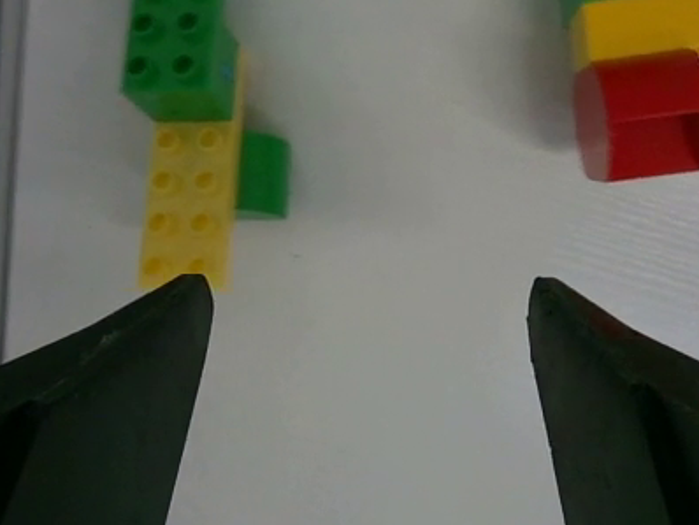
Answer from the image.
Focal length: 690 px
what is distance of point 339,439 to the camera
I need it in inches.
Looking through the camera, point 339,439 is about 13.0 in away.

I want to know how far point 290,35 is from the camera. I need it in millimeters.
Seen from the camera, point 290,35 lies at a depth of 268 mm.

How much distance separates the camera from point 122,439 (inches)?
The estimated depth of point 122,439 from the camera is 4.3 in.

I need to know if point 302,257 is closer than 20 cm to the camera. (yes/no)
no

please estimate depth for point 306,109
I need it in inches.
From the lens, point 306,109 is about 10.9 in away.

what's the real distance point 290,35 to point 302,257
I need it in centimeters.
The direct distance between point 290,35 and point 302,257 works out to 9.3 cm.

